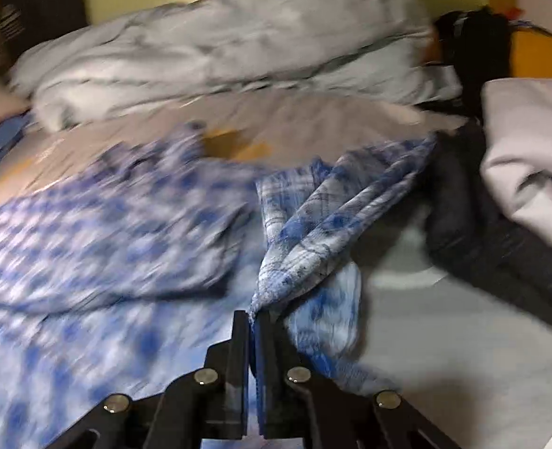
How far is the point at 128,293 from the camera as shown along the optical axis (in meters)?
0.202

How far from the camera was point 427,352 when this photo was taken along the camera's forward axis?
147 mm

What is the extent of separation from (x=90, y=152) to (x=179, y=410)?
576 millimetres

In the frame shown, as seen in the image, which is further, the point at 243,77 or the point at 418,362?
the point at 243,77

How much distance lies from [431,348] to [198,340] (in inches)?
5.91

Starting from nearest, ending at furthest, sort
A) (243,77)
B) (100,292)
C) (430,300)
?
(430,300) < (100,292) < (243,77)

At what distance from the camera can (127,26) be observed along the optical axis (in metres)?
0.604

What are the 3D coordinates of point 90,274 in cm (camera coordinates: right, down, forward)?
(-16.9, 4.4, 22.3)

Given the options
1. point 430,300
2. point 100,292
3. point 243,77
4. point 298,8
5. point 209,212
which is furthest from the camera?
point 243,77

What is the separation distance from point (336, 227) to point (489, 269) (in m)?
0.115

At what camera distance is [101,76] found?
1.749ft

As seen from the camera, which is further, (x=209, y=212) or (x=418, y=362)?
(x=209, y=212)

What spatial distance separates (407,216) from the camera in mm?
238

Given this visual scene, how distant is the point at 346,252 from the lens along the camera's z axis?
0.163 meters

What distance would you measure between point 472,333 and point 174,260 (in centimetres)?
23.4

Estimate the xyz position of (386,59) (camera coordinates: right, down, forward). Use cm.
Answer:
(21.2, -31.0, 45.2)

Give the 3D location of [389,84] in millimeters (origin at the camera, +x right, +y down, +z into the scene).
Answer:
(215, -260, 462)

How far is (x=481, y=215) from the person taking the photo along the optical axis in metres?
0.159

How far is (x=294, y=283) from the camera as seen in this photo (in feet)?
0.465

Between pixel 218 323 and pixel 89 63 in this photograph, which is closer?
pixel 218 323

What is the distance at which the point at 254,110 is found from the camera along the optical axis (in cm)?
48.8

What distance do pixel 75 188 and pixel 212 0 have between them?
0.525 meters

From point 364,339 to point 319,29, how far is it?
51.5 centimetres
